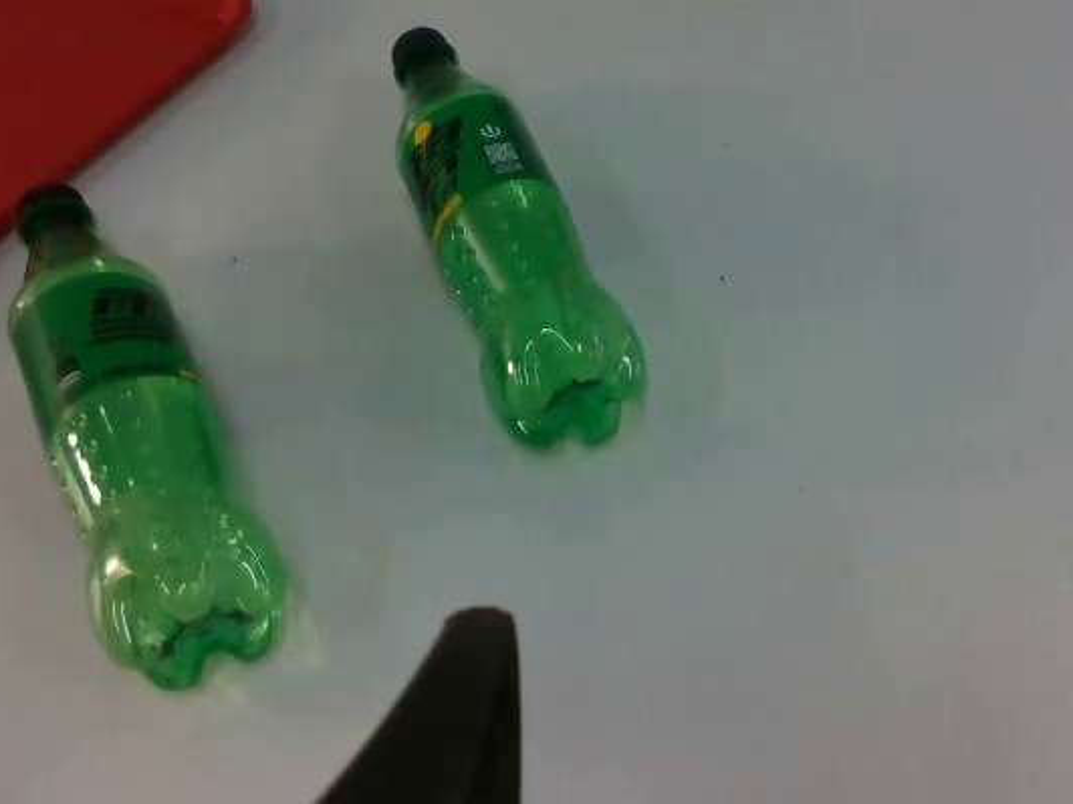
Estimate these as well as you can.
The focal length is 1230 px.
<question>camera frame is x right, y down, z forward. where is the bottle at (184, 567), in centimeters?</question>
<answer>(-12.7, 7.0, 40.8)</answer>
